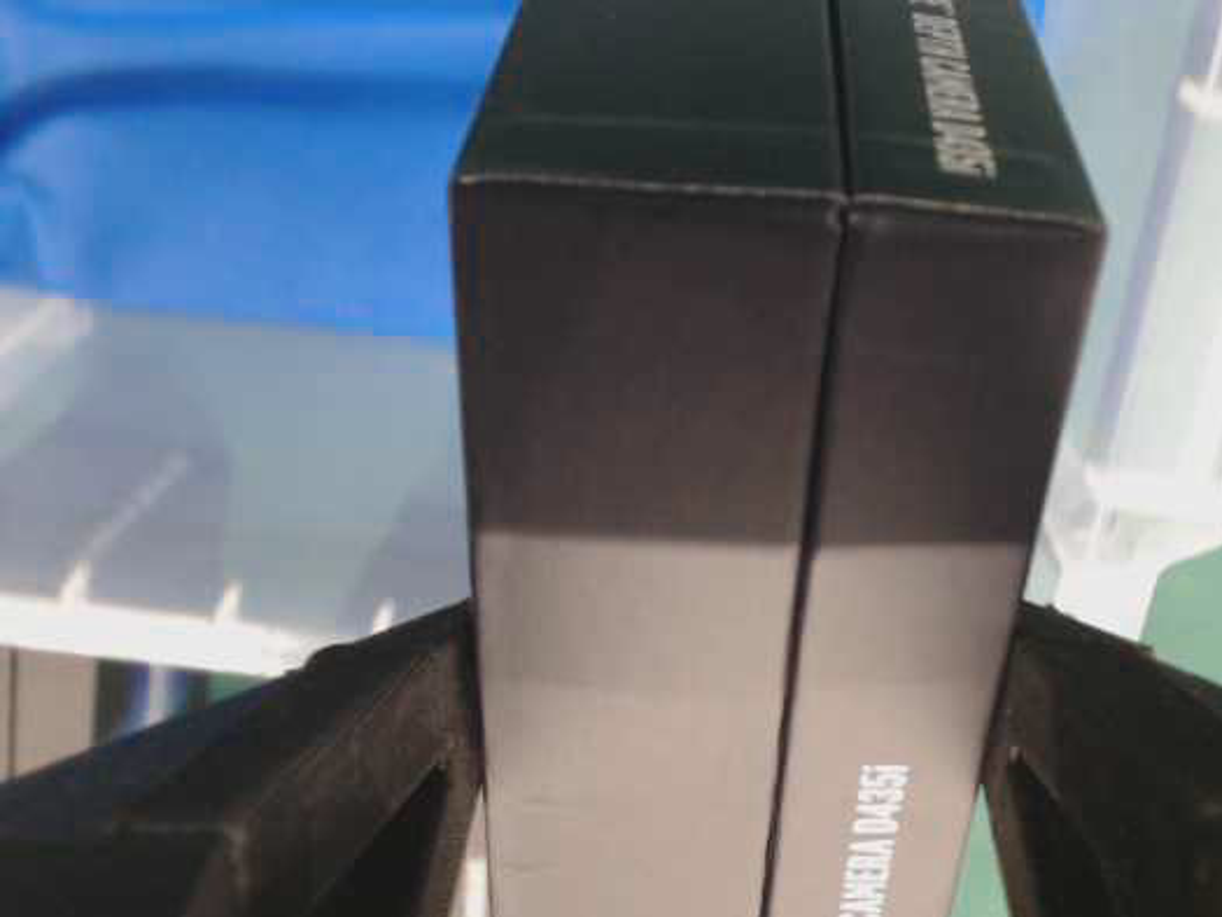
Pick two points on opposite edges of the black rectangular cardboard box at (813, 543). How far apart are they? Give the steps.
Real size ≈ 4.7 cm
Endpoints: (474, 543), (1029, 543)
Size in the image = 1029 − 474 = 555 px
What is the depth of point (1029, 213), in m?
0.109
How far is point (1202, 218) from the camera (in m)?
0.245
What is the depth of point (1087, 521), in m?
0.270
